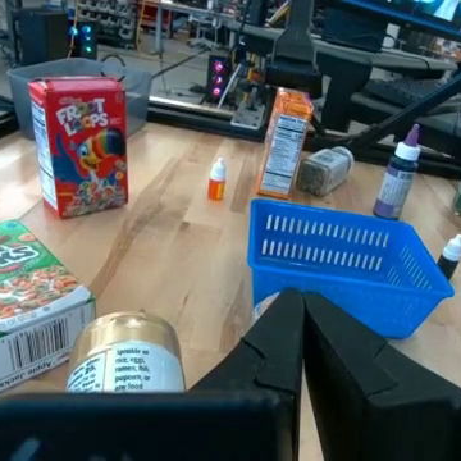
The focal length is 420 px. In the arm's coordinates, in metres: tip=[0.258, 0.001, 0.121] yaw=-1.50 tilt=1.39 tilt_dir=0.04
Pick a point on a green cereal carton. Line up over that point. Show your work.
Green cereal carton: pixel (5, 302)
Spot straight below the gripper: below the picture
Error right in the picture ≈ -0.152 m
Error up in the picture ≈ 0.113 m
Picture right, in the arm's axes = (cos(yaw), sin(yaw)) = (cos(-1.50), sin(-1.50)) = (0.071, -0.997)
Picture up, in the arm's axes = (-sin(yaw), cos(yaw)) = (0.997, 0.071)
Move = error right * picture right + error up * picture up = -0.152 * (0.071, -0.997) + 0.113 * (0.997, 0.071) = (0.102, 0.160) m
New position = tip + move = (0.258, 0.001) + (0.102, 0.160) = (0.360, 0.161) m
Length of the move = sqrt(0.102^2 + 0.160^2) = 0.190 m
Lined up already (within 0.02 m)? 0.190 >= 0.02, so no
